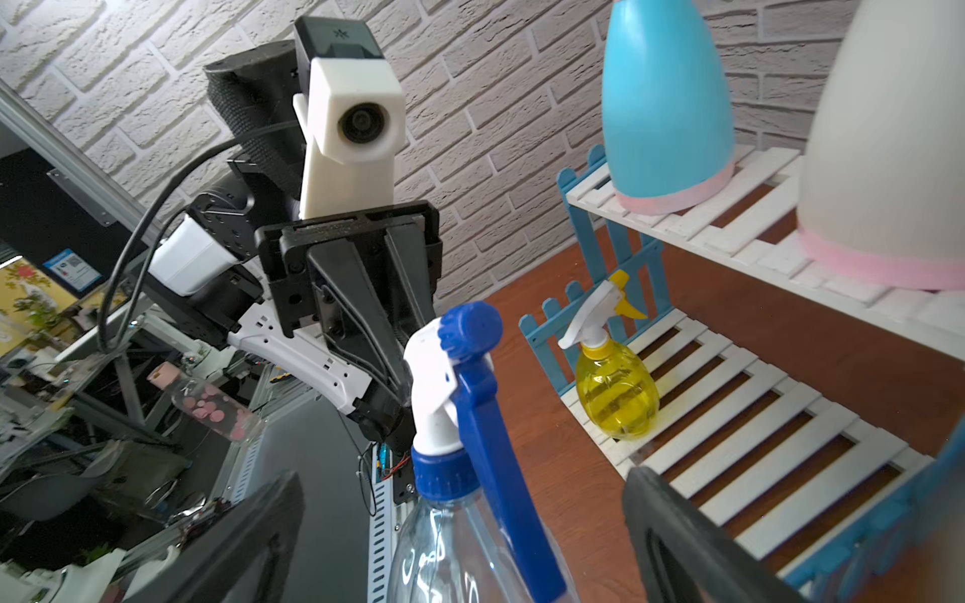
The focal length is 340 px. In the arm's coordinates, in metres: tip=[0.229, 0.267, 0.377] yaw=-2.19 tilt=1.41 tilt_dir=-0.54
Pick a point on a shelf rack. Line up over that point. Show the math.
Shelf rack: pixel (856, 551)
Going straight down, the gripper lands at: (480, 502)
Offset right in the picture ≈ 0.140 m
Offset up in the picture ≈ 0.029 m (measured in the arm's xy plane; from this camera angle, the point appears below the landing spot)
Picture right, in the arm's axes = (cos(yaw), sin(yaw)) = (cos(-2.19), sin(-2.19)) = (-0.580, -0.814)
Picture up, in the arm's axes = (-sin(yaw), cos(yaw)) = (0.814, -0.580)
Move = offset right × picture right + offset up × picture up = 0.140 × (-0.580, -0.814) + 0.029 × (0.814, -0.580) = (-0.058, -0.131) m
New position = tip + move = (0.229, 0.267) + (-0.058, -0.131) = (0.171, 0.136) m
Length of the move = √((-0.058)² + (-0.131)²) = 0.143 m
Lined up already (within 0.02 m)? 0.143 ≥ 0.02, so no
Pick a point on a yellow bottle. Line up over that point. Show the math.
Yellow bottle: pixel (614, 382)
Going straight down, the gripper lands at: (480, 502)
Offset right in the picture ≈ 0.055 m
Offset up in the picture ≈ 0.207 m
Picture right, in the arm's axes = (cos(yaw), sin(yaw)) = (cos(-2.19), sin(-2.19)) = (-0.580, -0.814)
Picture up, in the arm's axes = (-sin(yaw), cos(yaw)) = (0.814, -0.580)
Move = offset right × picture right + offset up × picture up = 0.055 × (-0.580, -0.814) + 0.207 × (0.814, -0.580) = (0.137, -0.165) m
New position = tip + move = (0.229, 0.267) + (0.137, -0.165) = (0.366, 0.102) m
Length of the move = √(0.137² + (-0.165)²) = 0.214 m
Lined up already (within 0.02 m)? 0.214 ≥ 0.02, so no
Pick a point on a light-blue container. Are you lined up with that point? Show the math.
Light-blue container: pixel (668, 120)
Going straight down, the gripper lands at: (480, 502)
Offset right in the picture ≈ 0.142 m
Offset up in the picture ≈ 0.203 m
Picture right, in the arm's axes = (cos(yaw), sin(yaw)) = (cos(-2.19), sin(-2.19)) = (-0.580, -0.814)
Picture up, in the arm's axes = (-sin(yaw), cos(yaw)) = (0.814, -0.580)
Move = offset right × picture right + offset up × picture up = 0.142 × (-0.580, -0.814) + 0.203 × (0.814, -0.580) = (0.083, -0.233) m
New position = tip + move = (0.229, 0.267) + (0.083, -0.233) = (0.312, 0.034) m
Length of the move = √(0.083² + (-0.233)²) = 0.247 m
Lined up (within 0.02 m)? 0.247 ≥ 0.02, so no
